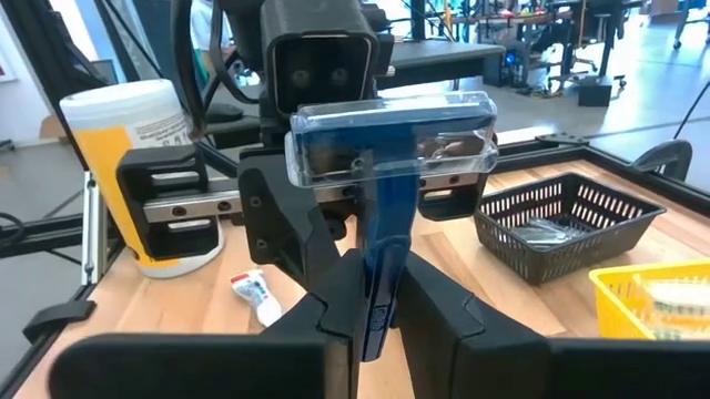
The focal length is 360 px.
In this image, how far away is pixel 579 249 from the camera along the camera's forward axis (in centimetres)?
33.2

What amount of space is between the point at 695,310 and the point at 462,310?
0.29 metres

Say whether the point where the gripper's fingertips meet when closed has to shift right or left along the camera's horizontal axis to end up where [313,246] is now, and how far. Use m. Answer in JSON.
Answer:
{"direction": "left", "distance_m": 0.025}

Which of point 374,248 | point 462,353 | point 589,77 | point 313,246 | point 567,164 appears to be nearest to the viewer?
point 462,353

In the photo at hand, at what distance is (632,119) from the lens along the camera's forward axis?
3057 millimetres

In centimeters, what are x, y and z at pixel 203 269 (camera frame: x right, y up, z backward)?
(-17.9, -8.1, -43.2)

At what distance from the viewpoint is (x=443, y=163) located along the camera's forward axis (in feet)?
0.27

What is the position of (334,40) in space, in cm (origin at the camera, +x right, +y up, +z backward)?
(-0.8, 6.9, -15.3)

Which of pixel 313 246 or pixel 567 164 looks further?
pixel 567 164

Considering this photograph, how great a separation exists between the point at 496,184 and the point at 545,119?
10.893 feet

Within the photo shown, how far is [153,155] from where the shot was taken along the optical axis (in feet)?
0.51

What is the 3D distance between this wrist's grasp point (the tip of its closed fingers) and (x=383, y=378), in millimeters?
205

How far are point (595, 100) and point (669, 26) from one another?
2.35m

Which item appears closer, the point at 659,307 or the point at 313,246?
the point at 313,246

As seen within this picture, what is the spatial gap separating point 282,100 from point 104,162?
28.5 cm

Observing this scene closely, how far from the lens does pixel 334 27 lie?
0.498ft

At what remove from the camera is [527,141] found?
0.64 metres

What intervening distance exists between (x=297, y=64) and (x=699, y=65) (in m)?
5.76

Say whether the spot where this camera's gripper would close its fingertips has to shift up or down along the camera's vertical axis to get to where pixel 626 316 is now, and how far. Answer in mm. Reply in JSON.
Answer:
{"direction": "down", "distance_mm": 57}

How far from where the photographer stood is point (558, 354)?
36mm

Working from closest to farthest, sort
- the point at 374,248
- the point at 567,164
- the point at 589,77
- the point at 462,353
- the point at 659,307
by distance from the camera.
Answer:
the point at 462,353, the point at 374,248, the point at 659,307, the point at 567,164, the point at 589,77

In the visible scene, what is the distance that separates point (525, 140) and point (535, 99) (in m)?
3.92

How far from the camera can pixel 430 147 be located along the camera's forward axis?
3.08 inches

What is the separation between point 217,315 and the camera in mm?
359

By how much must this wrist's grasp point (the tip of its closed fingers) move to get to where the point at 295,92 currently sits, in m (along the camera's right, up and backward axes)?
(-0.037, 0.069, -0.057)

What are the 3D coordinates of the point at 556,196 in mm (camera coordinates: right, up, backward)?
(248, 7, -435)

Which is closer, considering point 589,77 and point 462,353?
point 462,353
